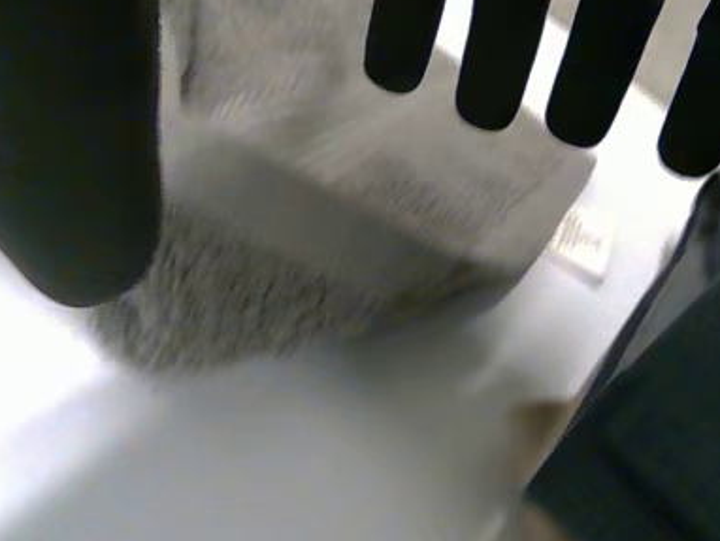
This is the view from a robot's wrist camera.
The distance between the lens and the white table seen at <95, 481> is 13.6 cm.
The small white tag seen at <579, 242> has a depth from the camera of 28.8 cm.
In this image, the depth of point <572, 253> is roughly 27.8 cm.
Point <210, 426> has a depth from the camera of 15.3 cm.
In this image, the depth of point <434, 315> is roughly 20.9 cm.
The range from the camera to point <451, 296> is 21.8 cm.
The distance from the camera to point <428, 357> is 19.5 cm.
